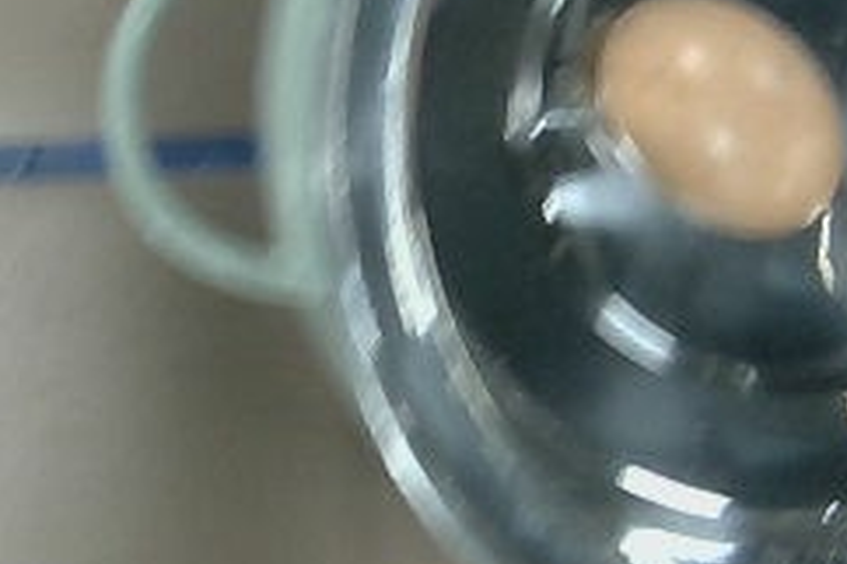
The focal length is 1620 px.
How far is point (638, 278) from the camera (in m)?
0.381
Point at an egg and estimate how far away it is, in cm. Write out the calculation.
Pixel: (715, 96)
Edges: (642, 1), (812, 219)
Size in the image = sqrt((812 - 642)**2 + (219 - 1)**2) = 276 px
Actual size ~ 5.9 cm
Distance = focal length * actual size / size in the image = 1620 * 5.9 / 276 = 34.6 cm
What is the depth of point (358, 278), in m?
0.289
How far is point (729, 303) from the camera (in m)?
0.384
